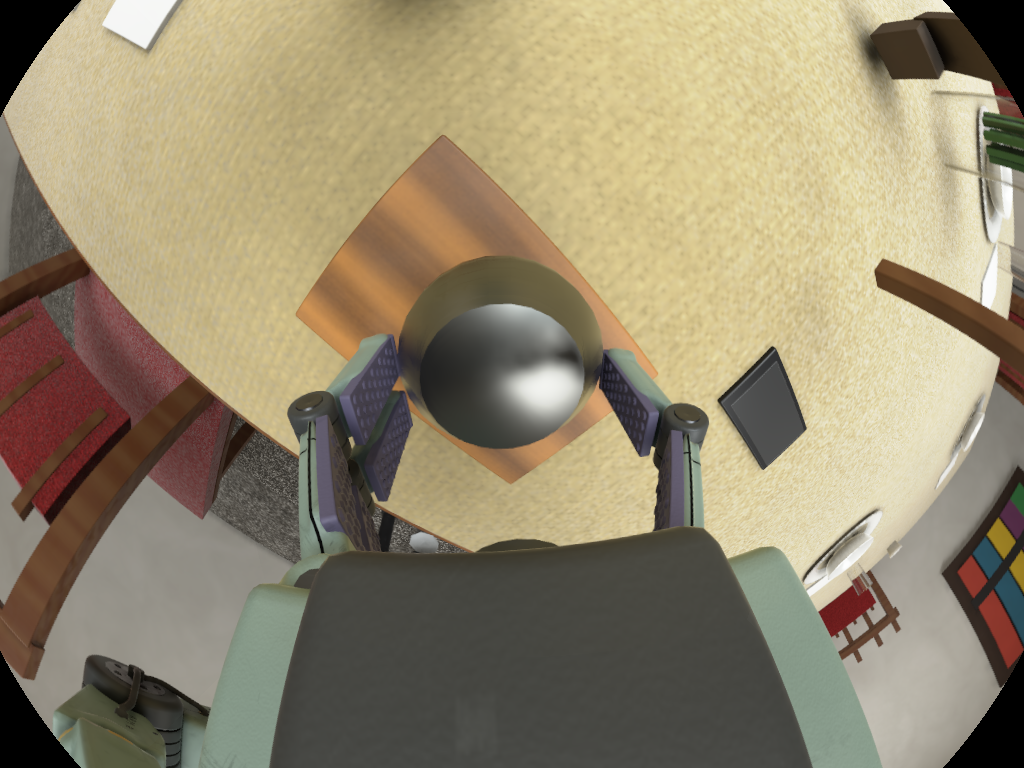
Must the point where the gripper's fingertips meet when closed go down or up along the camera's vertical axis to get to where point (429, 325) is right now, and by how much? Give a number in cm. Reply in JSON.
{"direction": "up", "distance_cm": 2.3}

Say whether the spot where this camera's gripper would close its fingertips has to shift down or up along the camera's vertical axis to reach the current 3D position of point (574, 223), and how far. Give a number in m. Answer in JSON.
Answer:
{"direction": "up", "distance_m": 0.090}

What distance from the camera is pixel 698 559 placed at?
0.064 ft

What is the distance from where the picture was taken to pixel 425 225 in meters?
0.169

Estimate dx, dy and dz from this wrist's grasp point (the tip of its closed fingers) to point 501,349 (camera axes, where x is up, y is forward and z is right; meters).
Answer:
(0.014, -0.018, 0.000)

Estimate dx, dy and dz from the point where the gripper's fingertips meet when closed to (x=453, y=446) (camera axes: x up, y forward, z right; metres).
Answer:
(-0.042, 0.111, -0.038)

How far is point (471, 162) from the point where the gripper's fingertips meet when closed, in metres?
0.120

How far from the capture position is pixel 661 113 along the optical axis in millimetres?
141

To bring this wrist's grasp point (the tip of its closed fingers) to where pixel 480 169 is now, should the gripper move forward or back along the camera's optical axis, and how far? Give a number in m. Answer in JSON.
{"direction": "forward", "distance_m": 0.023}

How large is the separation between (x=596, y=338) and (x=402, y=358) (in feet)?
0.248

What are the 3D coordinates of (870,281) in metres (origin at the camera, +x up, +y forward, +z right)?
(0.095, 0.188, 0.332)

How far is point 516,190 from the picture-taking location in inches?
6.44

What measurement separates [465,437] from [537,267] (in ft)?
0.230

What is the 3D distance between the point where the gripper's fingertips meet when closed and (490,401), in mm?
11

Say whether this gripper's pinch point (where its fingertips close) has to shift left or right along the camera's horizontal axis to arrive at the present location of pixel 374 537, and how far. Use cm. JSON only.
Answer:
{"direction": "left", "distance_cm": 3.5}

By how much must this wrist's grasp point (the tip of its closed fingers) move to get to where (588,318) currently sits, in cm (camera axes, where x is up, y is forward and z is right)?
(2.7, -0.6, 3.2)

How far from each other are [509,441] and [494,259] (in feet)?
0.229

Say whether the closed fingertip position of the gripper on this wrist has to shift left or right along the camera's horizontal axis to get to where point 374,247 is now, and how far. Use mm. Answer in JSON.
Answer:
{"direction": "left", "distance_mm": 73}

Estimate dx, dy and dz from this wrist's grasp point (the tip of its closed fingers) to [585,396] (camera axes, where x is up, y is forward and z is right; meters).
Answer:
(-0.002, 0.004, 0.033)

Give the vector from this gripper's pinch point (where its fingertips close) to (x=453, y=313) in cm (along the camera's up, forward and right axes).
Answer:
(2.6, -2.0, -1.6)
